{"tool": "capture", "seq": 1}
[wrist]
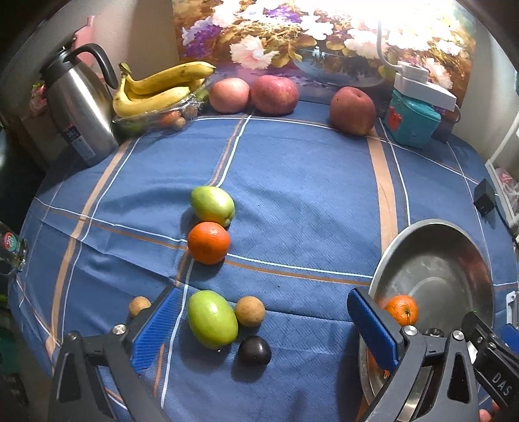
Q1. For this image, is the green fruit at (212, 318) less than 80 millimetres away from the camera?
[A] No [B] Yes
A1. [A] No

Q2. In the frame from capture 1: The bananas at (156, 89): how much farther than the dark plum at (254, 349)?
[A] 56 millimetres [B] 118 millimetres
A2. [B] 118 millimetres

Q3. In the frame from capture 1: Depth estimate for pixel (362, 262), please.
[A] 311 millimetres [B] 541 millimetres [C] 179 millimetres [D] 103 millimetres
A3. [C] 179 millimetres

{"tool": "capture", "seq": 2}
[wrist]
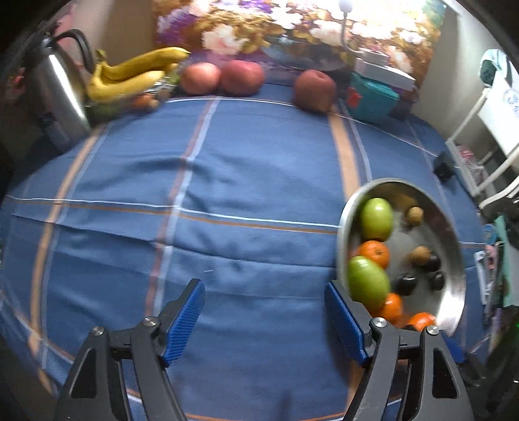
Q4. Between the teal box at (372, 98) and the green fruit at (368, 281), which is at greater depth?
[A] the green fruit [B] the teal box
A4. [B] the teal box

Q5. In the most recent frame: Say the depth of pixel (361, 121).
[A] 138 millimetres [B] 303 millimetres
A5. [B] 303 millimetres

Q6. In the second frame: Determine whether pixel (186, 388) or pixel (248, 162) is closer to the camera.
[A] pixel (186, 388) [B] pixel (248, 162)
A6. [A] pixel (186, 388)

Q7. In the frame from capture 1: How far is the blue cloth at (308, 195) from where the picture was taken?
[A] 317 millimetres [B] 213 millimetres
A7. [B] 213 millimetres

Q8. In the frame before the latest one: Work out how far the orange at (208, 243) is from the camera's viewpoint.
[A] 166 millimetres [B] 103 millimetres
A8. [A] 166 millimetres

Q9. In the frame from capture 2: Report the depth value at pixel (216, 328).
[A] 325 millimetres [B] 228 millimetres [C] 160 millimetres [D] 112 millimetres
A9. [C] 160 millimetres

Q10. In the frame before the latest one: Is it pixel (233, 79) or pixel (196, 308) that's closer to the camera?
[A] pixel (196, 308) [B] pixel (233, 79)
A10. [A] pixel (196, 308)

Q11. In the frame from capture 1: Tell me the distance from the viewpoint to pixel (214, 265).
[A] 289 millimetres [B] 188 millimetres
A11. [B] 188 millimetres

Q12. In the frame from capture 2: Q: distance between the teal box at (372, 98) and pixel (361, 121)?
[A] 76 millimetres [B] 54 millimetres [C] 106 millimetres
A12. [B] 54 millimetres

